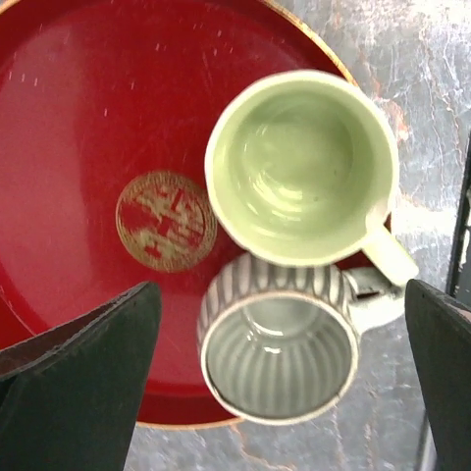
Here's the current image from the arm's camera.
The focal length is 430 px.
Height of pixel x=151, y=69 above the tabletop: 0 millimeters
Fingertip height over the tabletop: 145 millimeters
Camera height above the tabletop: 283 millimeters
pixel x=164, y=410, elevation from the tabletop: 16 millimeters
